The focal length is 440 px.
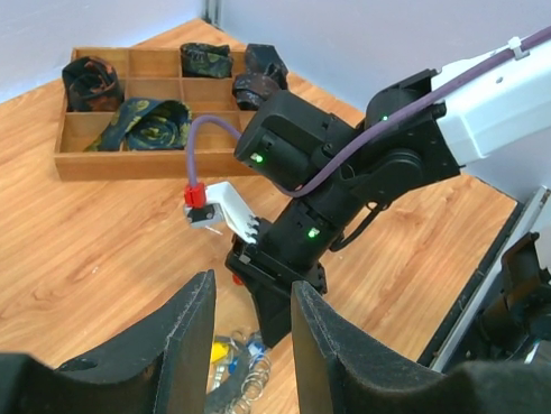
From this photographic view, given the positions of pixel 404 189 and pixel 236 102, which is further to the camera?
pixel 236 102

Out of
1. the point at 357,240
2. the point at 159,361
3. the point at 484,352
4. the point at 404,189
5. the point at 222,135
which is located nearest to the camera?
the point at 159,361

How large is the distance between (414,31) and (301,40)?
0.748ft

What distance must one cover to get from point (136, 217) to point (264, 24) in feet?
1.740

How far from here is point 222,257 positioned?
21.78 inches

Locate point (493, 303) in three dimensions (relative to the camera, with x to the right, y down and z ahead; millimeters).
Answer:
(255, 113, 518)

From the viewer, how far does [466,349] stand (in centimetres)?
51.5

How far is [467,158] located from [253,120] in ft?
0.556

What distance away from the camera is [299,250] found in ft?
1.280

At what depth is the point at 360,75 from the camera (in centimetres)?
83.0

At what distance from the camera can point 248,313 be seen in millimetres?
509

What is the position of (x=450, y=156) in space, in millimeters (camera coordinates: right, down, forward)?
(125, -36, 323)

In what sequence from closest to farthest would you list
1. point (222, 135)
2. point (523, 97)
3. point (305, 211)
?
point (523, 97), point (305, 211), point (222, 135)

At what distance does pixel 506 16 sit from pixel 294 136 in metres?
0.476

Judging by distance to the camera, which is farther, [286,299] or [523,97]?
[286,299]

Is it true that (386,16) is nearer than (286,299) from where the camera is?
No

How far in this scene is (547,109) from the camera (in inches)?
11.48

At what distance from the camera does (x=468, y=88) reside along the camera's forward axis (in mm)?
305

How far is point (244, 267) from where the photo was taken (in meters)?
0.403

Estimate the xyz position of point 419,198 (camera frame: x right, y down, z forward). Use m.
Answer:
(0.217, -0.013, 0.677)

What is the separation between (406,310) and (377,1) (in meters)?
0.503

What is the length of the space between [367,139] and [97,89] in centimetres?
47.0

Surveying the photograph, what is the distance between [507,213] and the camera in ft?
2.247
